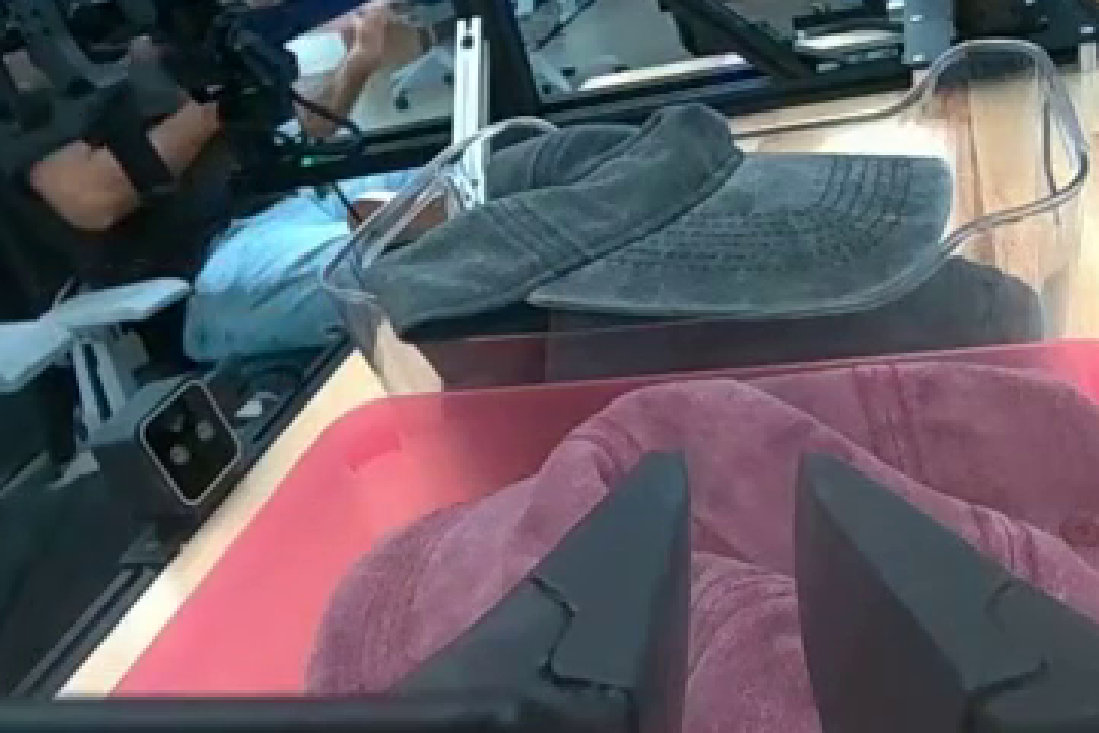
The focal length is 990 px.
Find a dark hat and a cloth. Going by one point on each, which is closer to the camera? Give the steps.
Dark hat: at (640, 223), depth ≈ 32.5 cm
Cloth: at (978, 439), depth ≈ 23.4 cm
Depths: 23.4 < 32.5
Closer to the camera: cloth
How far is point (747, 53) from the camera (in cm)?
72.1
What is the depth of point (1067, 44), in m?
0.66
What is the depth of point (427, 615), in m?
0.23
